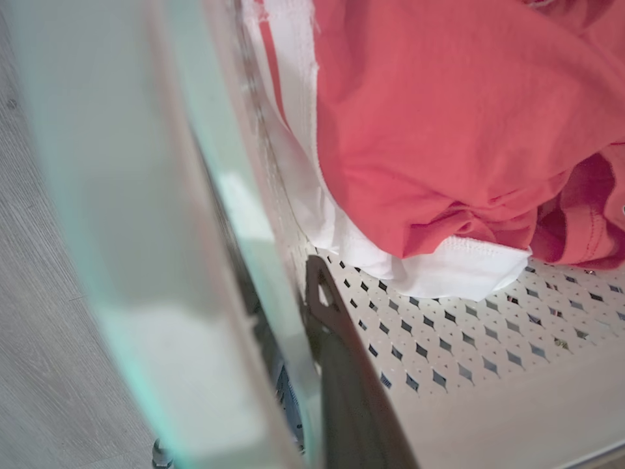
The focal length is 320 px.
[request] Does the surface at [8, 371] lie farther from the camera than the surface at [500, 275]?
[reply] Yes.
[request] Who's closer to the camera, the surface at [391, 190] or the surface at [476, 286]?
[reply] The surface at [391, 190].
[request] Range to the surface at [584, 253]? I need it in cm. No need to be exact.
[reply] 20cm.
